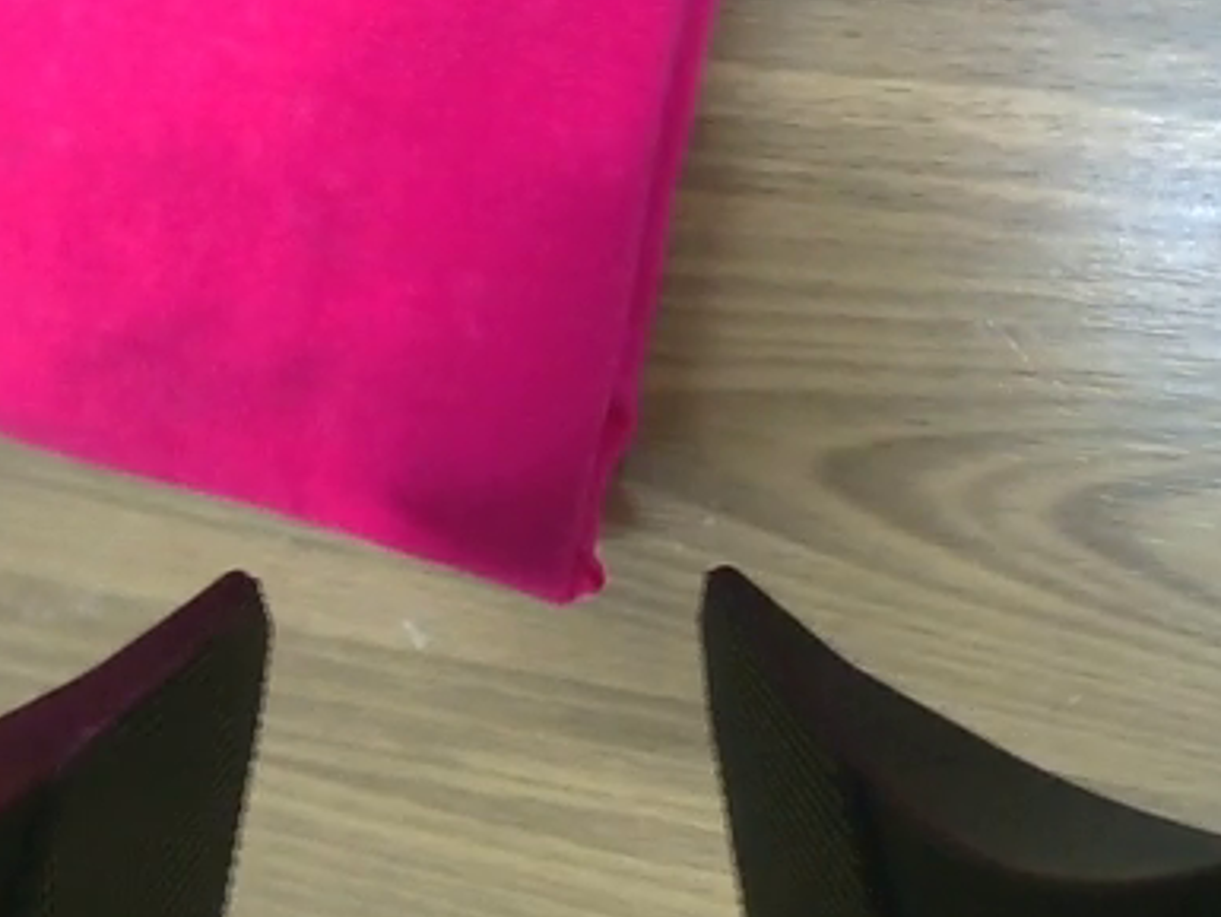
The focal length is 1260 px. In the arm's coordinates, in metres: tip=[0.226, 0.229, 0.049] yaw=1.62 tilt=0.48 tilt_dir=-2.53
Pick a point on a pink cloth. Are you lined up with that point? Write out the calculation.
Pink cloth: pixel (125, 68)
Where the gripper would land: (534, 499)
Gap right in the image ≈ -0.052 m
Gap up in the image ≈ 0.057 m
Image right, in the arm's axes = (cos(yaw), sin(yaw)) = (cos(1.62), sin(1.62)) = (-0.049, 0.999)
Image up, in the arm's axes = (-sin(yaw), cos(yaw)) = (-0.999, -0.049)
Move = gap right · image right + gap up · image up = -0.052 · (-0.049, 0.999) + 0.057 · (-0.999, -0.049) = (-0.054, -0.055) m
New position = tip + move = (0.226, 0.229) + (-0.054, -0.055) = (0.172, 0.174) m
Length of the move = √((-0.054)² + (-0.055)²) = 0.077 m
Lined up (within 0.02 m)? 0.077 ≥ 0.02, so no
